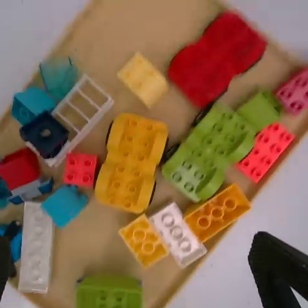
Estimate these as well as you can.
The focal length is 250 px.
Prompt: Distance of the white brick @ [177, 234] from the gripper fingertips?
Response: about 0.187 metres

Prompt: Move the jaws to point at the pale yellow brick @ [142, 79]: how far each way?
Response: right 0.012 metres, up 0.030 metres

Prompt: Do we move right or left to line up with the tan tray @ [143, 26]?
Response: right

Prompt: How deep is the tan tray @ [143, 26] relative to the fingertips, in the gripper's pointing direction?
Response: about 0.243 metres

Prompt: I need the approach-axis distance from the fingertips to the deeper yellow brick @ [143, 240].
Response: about 0.123 metres

Prompt: Distance between end-effector fingertips and the small coral brick @ [80, 170]?
Response: about 0.174 metres

Prompt: Find the left/right offset of the green block @ [108, 292] relative to the tips of the gripper.
Response: left 0.020 metres

